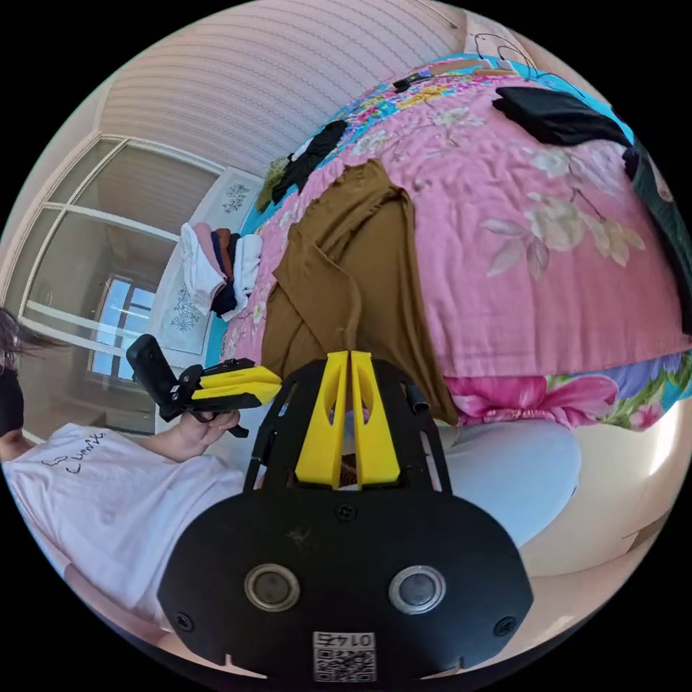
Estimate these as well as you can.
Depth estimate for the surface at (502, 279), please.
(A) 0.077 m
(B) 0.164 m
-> B
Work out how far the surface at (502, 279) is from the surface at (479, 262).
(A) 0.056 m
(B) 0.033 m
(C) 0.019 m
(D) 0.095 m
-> B
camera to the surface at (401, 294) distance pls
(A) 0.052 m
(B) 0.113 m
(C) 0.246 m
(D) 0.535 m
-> C
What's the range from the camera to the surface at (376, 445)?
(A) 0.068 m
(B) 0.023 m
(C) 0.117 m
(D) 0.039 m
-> A
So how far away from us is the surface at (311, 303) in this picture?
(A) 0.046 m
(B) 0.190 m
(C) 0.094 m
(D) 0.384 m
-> D
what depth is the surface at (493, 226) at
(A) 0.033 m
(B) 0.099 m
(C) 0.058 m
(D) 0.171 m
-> D
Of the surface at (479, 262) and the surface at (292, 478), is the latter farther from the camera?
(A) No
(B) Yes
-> A
